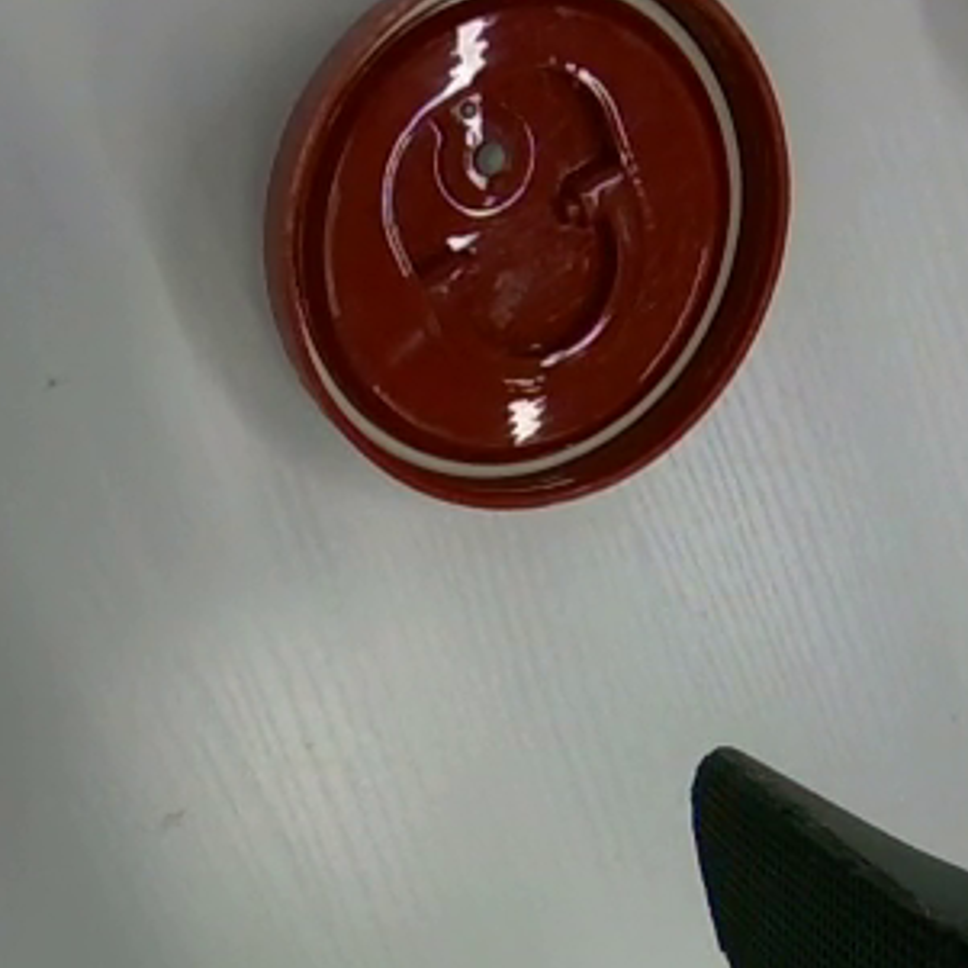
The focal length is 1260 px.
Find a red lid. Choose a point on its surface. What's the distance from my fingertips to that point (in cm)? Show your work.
Where the fingertips would meet: pixel (320, 784), depth ≈ 14.9 cm
Red lid: pixel (529, 210), depth ≈ 27.3 cm
Ahead = object depth − fingertip depth = 27.3 − 14.9 = 12.4 cm
Right of the fingertips ≈ 4.6 cm
Down from the fingertips ≈ -10.9 cm
Distance = √(ahead² + right² + down²) = √(12.4² + 4.6² + (-10.9)²) = 17.1 cm
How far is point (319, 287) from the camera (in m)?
0.264
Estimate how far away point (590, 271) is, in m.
0.282
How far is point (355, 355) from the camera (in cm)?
27.2
